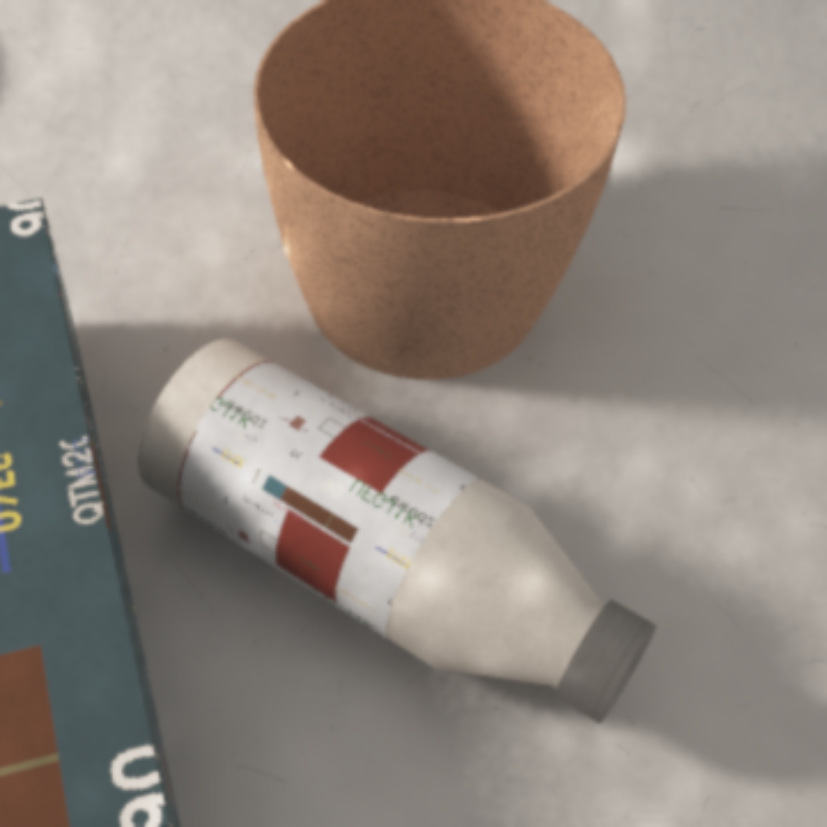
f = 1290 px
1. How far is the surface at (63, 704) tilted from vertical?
90°
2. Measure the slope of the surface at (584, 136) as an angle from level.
83°
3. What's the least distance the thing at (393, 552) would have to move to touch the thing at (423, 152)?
0.029 m
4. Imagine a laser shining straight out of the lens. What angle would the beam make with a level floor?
54°
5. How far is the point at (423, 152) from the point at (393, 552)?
0.180 m
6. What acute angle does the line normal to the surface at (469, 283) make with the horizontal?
7°
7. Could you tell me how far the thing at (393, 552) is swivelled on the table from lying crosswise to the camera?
33°
